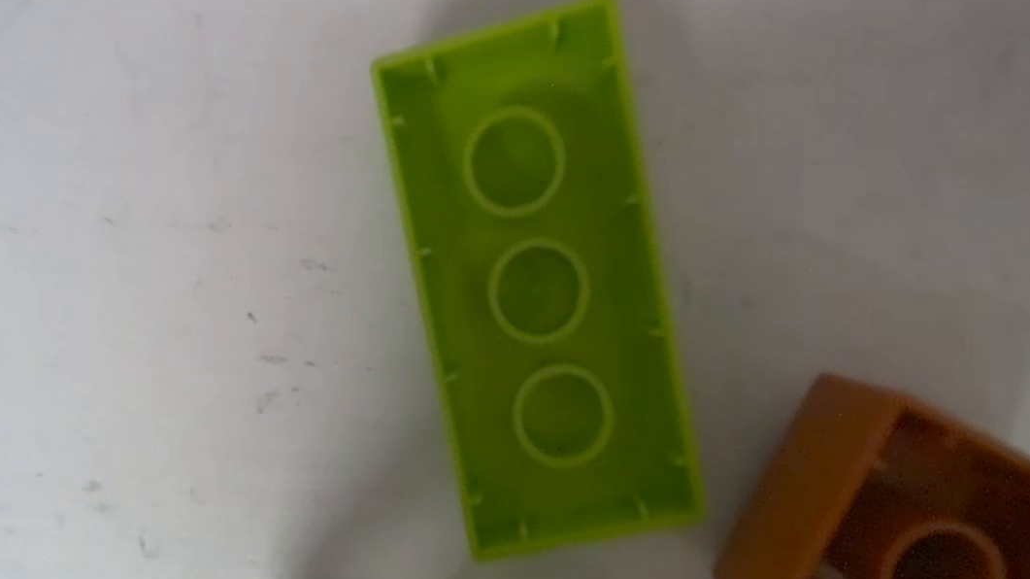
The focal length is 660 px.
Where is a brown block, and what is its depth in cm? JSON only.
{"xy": [926, 566], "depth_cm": 8.1}
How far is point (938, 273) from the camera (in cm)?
9.2
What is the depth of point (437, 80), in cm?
8.5
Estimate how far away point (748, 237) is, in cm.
9.4
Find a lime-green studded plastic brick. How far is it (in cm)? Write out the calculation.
Location: (557, 207)
Endpoints: (421, 301), (656, 257)
Span in pixels = √((656 - 421)² + (301 - 257)²) = 239 px
Actual span ≈ 3.1 cm
Depth = focal length · actual span / span in pixels = 660 · 3.1 / 239 = 8.6 cm
